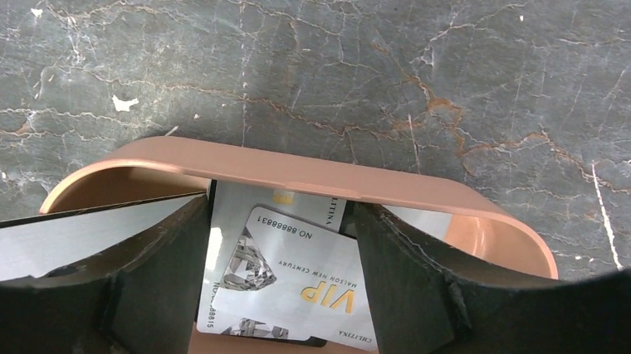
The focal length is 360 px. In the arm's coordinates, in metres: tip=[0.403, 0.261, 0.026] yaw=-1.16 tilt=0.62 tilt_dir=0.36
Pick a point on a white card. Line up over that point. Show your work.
White card: at (293, 283)
Going straight down, the gripper lands at: (281, 203)
Error right in the image ≈ 0.005 m
Error up in the image ≈ -0.039 m
Image right, in the arm's axes = (cos(yaw), sin(yaw)) = (cos(-1.16), sin(-1.16)) = (0.399, -0.917)
Image up, in the arm's axes = (-sin(yaw), cos(yaw)) = (0.917, 0.399)
Move = error right × image right + error up × image up = 0.005 × (0.399, -0.917) + (-0.039) × (0.917, 0.399) = (-0.034, -0.020) m
New position = tip + move = (0.403, 0.261) + (-0.034, -0.020) = (0.369, 0.241) m
Length of the move = √((-0.034)² + (-0.020)²) = 0.039 m
Lined up before the move (within 0.02 m)? 0.039 ≥ 0.02, so no
